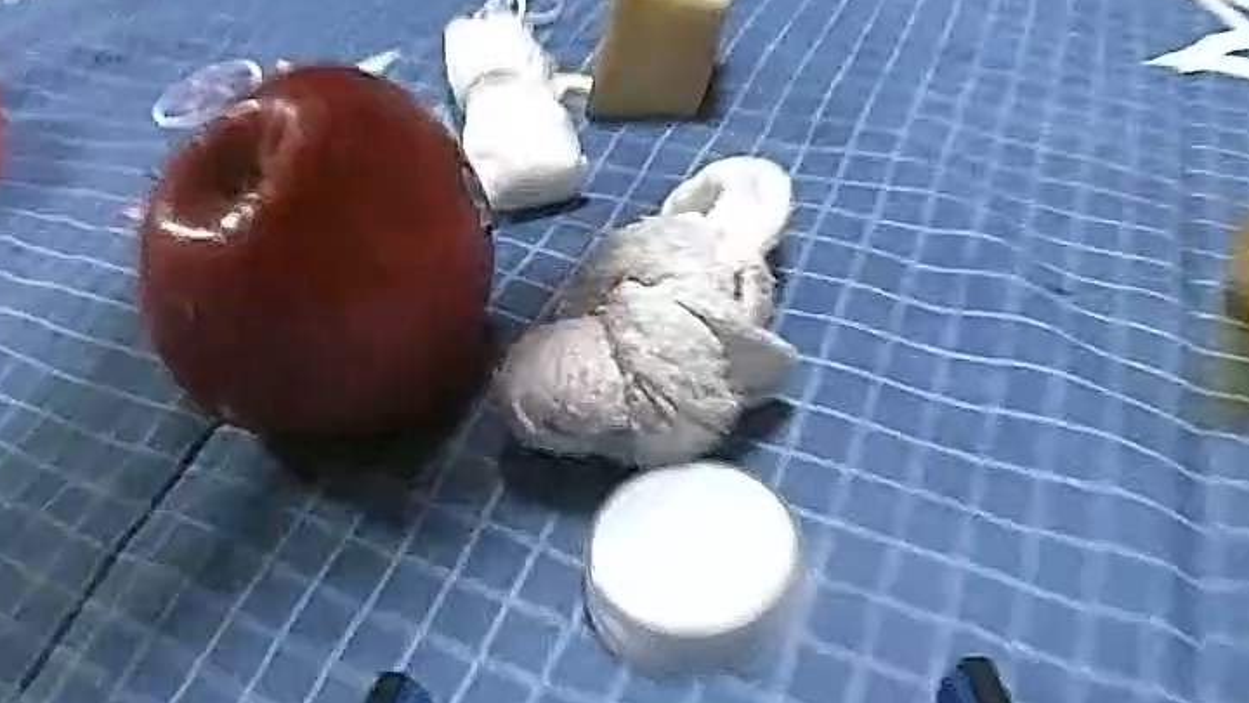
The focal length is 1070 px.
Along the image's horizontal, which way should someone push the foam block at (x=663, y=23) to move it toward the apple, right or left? left
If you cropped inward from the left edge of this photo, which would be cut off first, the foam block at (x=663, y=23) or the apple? the apple
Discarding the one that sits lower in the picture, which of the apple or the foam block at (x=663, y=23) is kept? the foam block
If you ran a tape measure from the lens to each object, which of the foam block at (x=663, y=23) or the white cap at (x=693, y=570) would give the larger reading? the foam block
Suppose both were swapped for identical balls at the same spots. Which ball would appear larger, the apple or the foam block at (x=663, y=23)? the apple
